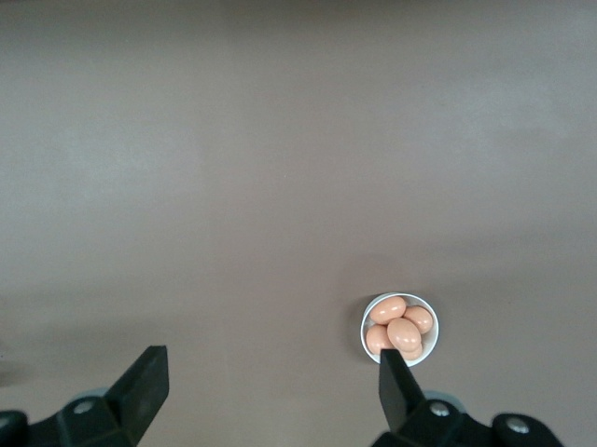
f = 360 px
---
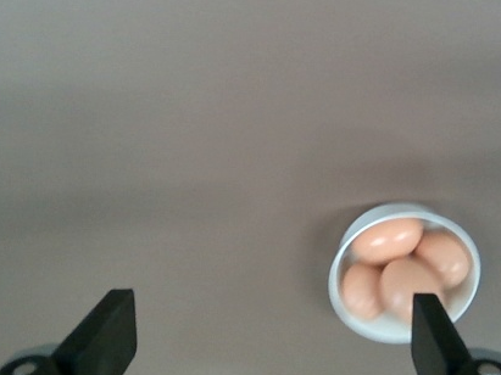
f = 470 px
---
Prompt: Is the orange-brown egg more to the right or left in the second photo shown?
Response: right

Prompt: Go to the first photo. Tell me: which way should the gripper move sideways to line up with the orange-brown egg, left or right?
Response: right

